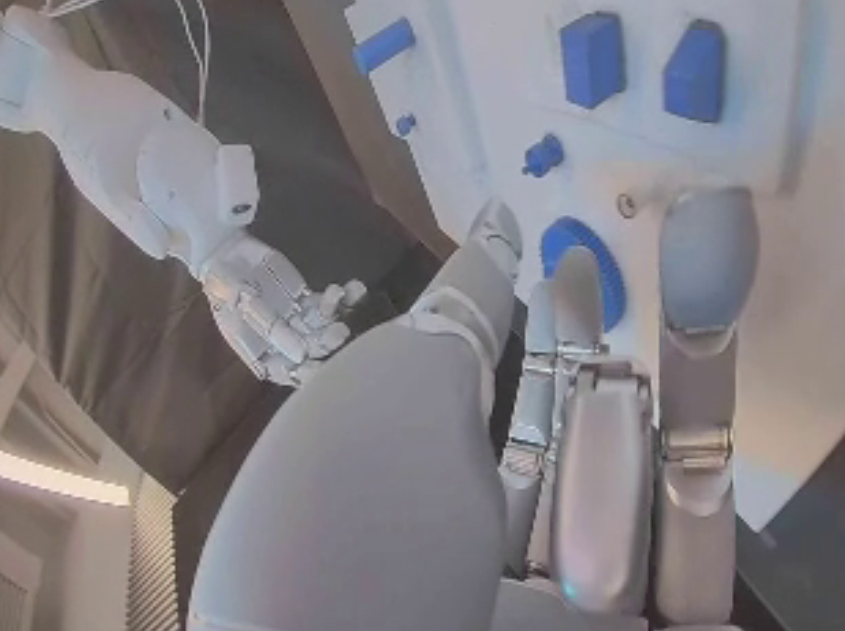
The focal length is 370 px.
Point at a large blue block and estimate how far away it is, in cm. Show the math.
Location: (589, 45)
Edge pixels: (589, 15), (597, 105)
Apparent span = √((597 - 589)² + (105 - 15)²) = 90 px
True span ≈ 2.5 cm
Depth = focal length × true span / apparent span = 370 × 2.5 / 90 = 10.3 cm
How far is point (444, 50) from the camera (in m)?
0.191
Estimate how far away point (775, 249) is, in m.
0.091
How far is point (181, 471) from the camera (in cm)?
123.3
